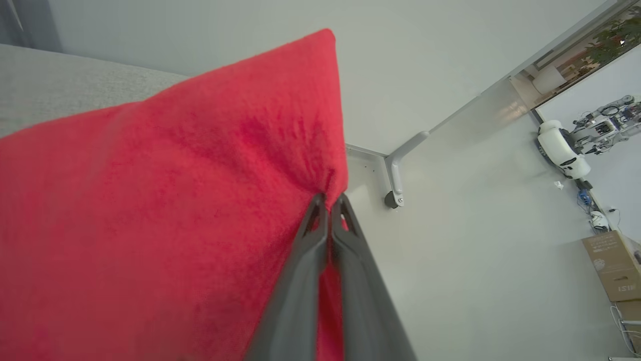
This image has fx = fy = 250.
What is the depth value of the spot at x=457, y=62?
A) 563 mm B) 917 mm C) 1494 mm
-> A)
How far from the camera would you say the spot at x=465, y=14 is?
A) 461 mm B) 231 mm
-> A)
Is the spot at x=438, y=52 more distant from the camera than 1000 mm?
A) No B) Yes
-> A)
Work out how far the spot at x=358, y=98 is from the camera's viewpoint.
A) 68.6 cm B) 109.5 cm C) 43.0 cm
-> A)
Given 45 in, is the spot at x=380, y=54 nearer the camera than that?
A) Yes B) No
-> A)
